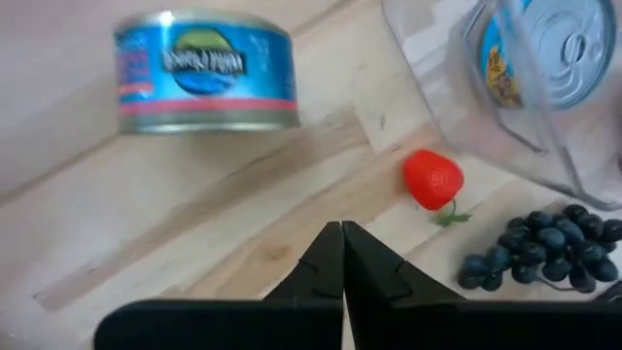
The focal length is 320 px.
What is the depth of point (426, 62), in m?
0.222
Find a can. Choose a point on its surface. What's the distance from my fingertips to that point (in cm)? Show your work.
Where the fingertips would meet: at (342, 233), depth ≈ 11.0 cm
Can: at (206, 79), depth ≈ 11.4 cm
Ahead = object depth − fingertip depth = 11.4 − 11.0 = 0.4 cm
Right of the fingertips ≈ -4.9 cm
Down from the fingertips ≈ -5.5 cm
Distance = √(ahead² + right² + down²) = √(0.4² + (-4.9)² + (-5.5)²) = 7.4 cm
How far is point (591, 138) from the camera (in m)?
0.278
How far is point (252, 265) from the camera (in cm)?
22.3
